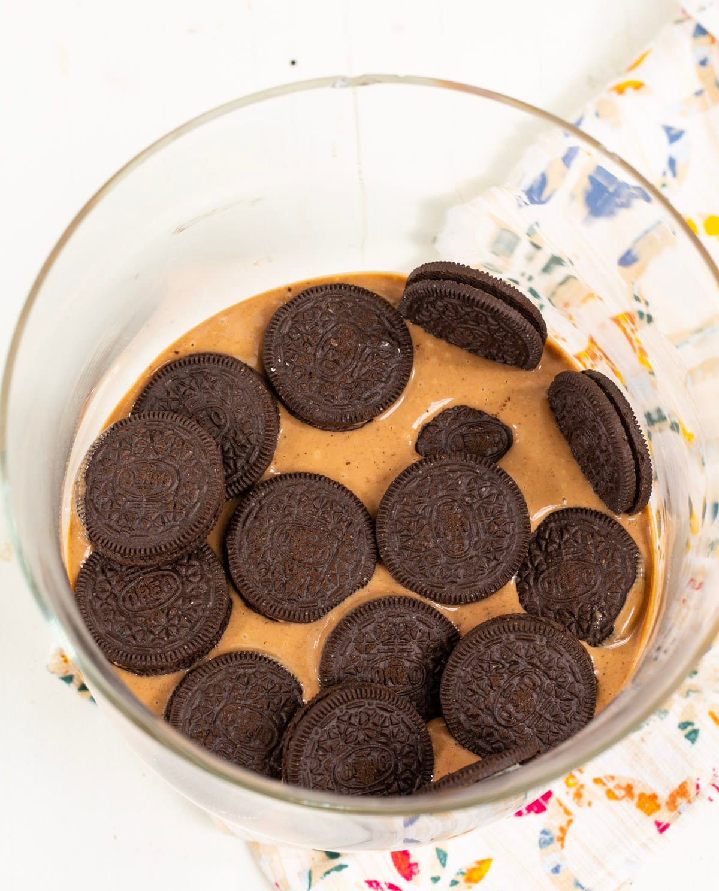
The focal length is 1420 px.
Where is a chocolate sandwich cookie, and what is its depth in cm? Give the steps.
Location: (516, 685)
Endpoints: (441, 703), (593, 669)
Apparent span = sqrt((593 - 441)**2 + (703 - 669)**2) = 156 px
Physical span ~ 4.5 cm
Distance = focal length * physical span / apparent span = 1420 * 4.5 / 156 = 41.0 cm
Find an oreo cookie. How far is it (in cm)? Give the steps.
Location: (453, 527)
Endpoints: (377, 535), (528, 522)
Apparent span = sqrt((528 - 377)**2 + (535 - 522)**2) = 152 px
Physical span ~ 4.5 cm
Distance = focal length * physical span / apparent span = 1420 * 4.5 / 152 = 42.0 cm
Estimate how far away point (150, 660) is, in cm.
41.2
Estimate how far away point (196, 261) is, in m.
0.453
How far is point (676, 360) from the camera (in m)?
0.421
